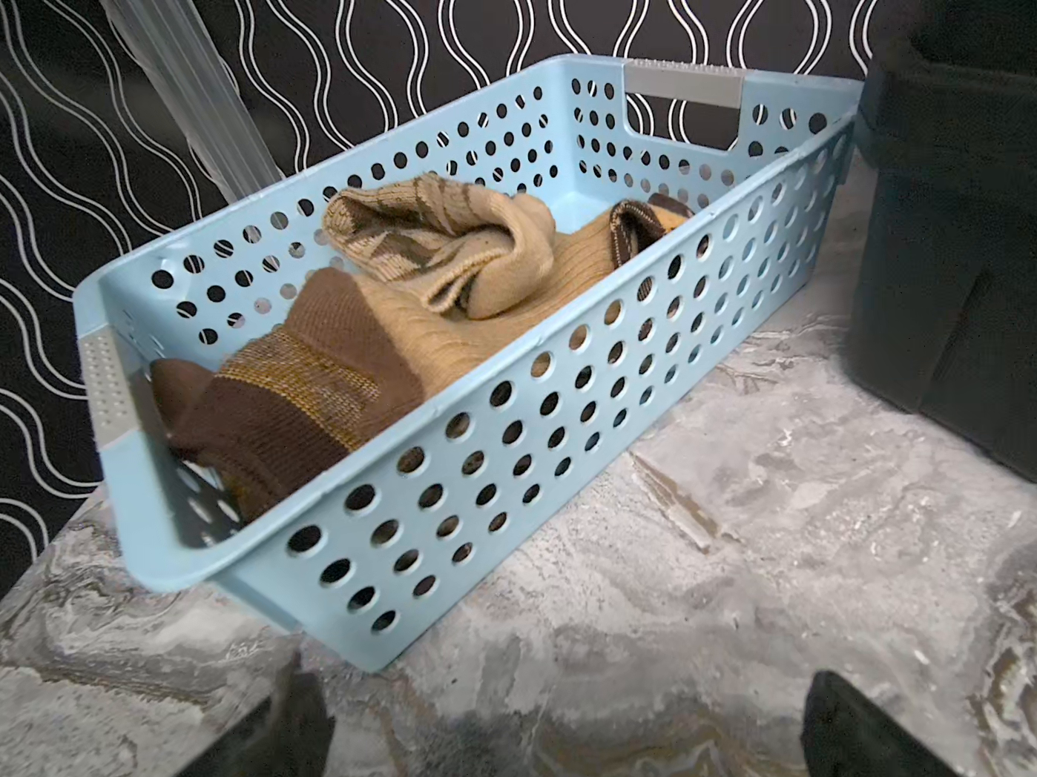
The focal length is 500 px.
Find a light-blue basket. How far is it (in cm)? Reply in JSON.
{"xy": [357, 576], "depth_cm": 13.3}
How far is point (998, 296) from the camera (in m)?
0.147
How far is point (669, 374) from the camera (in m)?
0.206
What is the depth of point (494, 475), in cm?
15.2
